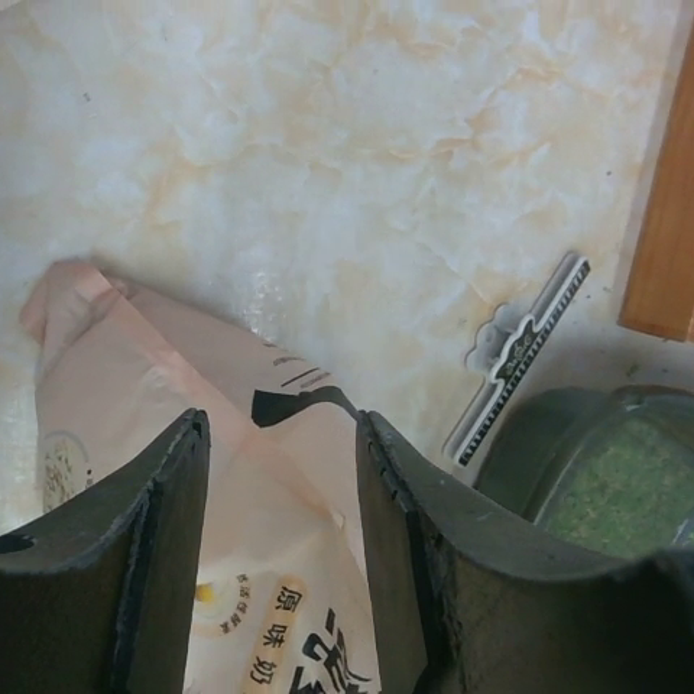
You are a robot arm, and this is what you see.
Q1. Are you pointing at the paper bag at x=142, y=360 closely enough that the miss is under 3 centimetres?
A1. nope

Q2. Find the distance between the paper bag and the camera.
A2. ~23.2 centimetres

